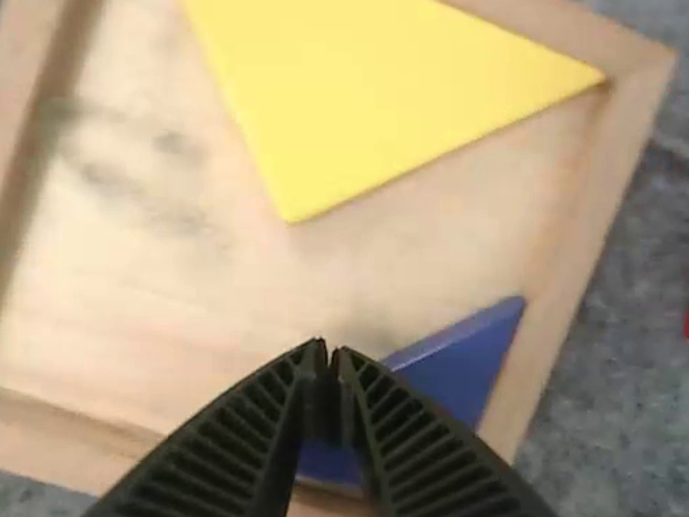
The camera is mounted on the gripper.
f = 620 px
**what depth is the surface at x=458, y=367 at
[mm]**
It's about 131 mm away.

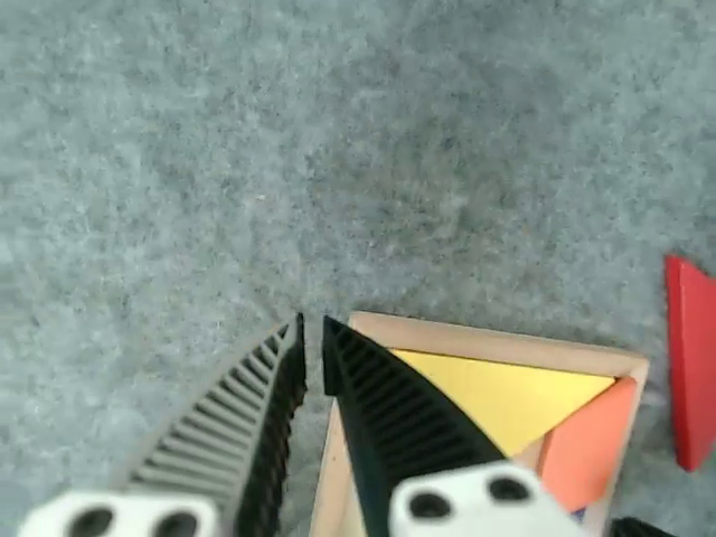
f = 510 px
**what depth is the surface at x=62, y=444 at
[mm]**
It's about 172 mm away.

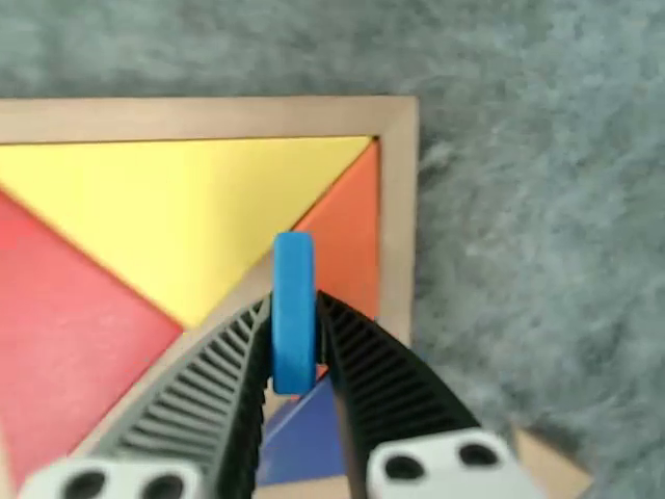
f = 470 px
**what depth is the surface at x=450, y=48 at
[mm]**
It's about 96 mm away.

